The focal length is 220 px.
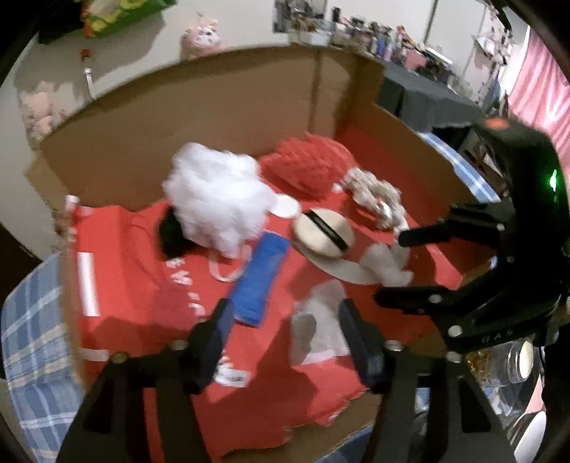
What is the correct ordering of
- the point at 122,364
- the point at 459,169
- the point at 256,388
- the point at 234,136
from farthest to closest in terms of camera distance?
the point at 459,169 → the point at 234,136 → the point at 256,388 → the point at 122,364

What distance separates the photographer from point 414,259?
0.198m

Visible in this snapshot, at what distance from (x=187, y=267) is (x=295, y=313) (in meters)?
0.101

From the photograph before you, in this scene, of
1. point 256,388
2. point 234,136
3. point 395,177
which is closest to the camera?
point 256,388

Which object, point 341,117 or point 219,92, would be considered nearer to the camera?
point 219,92

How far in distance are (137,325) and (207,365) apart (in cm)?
10.0

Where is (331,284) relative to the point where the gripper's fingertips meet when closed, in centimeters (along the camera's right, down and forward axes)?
(3.7, -0.5, 3.9)

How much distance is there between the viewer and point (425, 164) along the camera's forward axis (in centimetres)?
19.6

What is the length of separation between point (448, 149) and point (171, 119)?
0.480 metres

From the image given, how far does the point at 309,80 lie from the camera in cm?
18.4

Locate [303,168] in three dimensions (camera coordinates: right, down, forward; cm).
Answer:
(1.7, -7.5, 20.0)

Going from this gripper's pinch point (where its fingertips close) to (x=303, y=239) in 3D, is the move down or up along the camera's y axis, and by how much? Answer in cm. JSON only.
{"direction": "up", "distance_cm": 4.1}

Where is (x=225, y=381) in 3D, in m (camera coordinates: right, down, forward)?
(-0.040, 0.090, 0.123)

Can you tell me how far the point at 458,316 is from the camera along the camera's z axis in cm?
8.7

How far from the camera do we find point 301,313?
149 millimetres

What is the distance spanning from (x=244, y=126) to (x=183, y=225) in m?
0.125

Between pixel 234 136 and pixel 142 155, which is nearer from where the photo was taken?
pixel 142 155

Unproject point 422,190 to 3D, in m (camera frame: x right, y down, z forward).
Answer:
(0.162, -0.068, 0.215)

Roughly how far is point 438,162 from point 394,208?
79 millimetres

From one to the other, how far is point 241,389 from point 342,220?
0.168 meters

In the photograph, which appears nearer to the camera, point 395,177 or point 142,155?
point 142,155

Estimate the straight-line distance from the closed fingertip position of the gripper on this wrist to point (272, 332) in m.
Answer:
0.040

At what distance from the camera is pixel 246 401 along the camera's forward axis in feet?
0.420

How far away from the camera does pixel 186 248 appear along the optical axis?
177 millimetres

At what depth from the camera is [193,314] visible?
0.140 meters

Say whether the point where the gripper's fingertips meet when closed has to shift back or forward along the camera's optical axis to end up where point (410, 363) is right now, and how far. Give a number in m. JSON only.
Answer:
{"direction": "back", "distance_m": 0.066}

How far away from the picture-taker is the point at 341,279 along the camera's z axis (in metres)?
0.181
